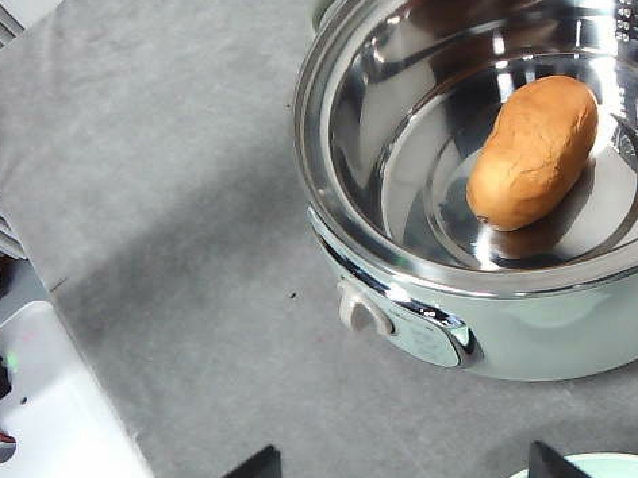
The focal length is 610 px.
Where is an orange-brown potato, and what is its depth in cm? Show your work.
Position in the image: (533, 158)
Edge pixels: (497, 229), (572, 79)
Size in pixels = sqrt((572 - 497)**2 + (229 - 79)**2) = 168 px
Physical size ~ 8.8 cm
Distance = focal length * physical size / size in pixels = 610 * 8.8 / 168 = 32.0 cm
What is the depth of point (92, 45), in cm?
61.9
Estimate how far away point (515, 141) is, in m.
0.32
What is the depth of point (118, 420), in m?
0.44
